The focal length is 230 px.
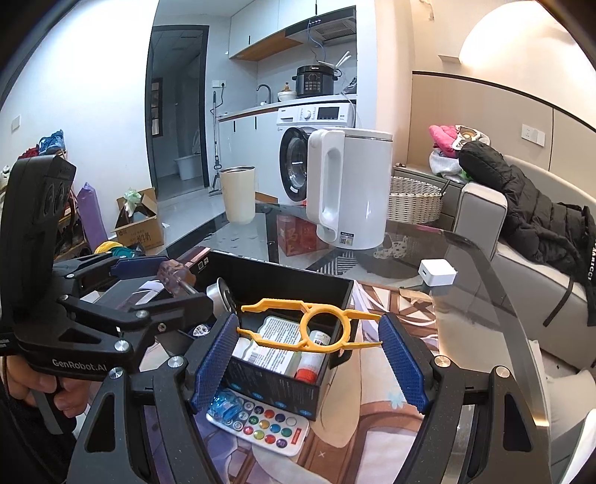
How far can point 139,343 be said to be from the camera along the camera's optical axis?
75 millimetres

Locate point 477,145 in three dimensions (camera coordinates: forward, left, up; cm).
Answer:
(72.3, -75.5, 50.7)

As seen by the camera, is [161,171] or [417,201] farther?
[161,171]

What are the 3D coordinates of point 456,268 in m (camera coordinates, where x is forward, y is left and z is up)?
(0.374, -0.284, -0.020)

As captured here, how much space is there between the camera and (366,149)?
0.337 m

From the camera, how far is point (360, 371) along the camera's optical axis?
0.673 ft

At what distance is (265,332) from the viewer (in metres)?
0.224

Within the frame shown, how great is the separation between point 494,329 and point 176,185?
3.413 meters

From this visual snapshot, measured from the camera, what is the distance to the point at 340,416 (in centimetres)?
16.4

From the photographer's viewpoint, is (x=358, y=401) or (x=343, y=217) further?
(x=343, y=217)

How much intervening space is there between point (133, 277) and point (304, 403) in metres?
0.174

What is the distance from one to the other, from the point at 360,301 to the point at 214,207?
1.999 m

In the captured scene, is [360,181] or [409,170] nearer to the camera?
[360,181]

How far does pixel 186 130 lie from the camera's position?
3227 millimetres

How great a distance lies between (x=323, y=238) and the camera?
449mm

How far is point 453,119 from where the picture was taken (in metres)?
1.048

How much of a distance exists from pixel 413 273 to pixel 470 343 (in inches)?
6.31
